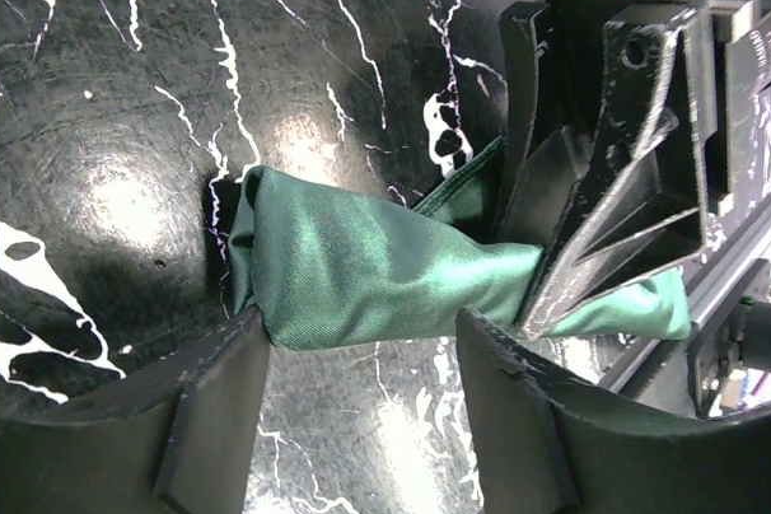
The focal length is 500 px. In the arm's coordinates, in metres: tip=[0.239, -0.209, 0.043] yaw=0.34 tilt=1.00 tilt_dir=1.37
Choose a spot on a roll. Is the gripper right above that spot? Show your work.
Roll: at (372, 265)
Where the gripper would land: (366, 321)
Error right in the picture ~ 0.000 m
Error up in the picture ~ 0.017 m
Picture right, in the arm's axes = (cos(yaw), sin(yaw)) = (cos(0.34), sin(0.34)) = (0.943, 0.333)
Picture up, in the arm's axes = (-sin(yaw), cos(yaw)) = (-0.333, 0.943)
Move = error right * picture right + error up * picture up = 0.000 * (0.943, 0.333) + 0.017 * (-0.333, 0.943) = (-0.006, 0.016) m
Target = tip + move = (0.239, -0.209) + (-0.006, 0.016) = (0.233, -0.193) m
Distance to move = sqrt((-0.006)**2 + 0.016**2) = 0.017 m
Lined up (within 0.02 m)? 0.017 < 0.02, so yes
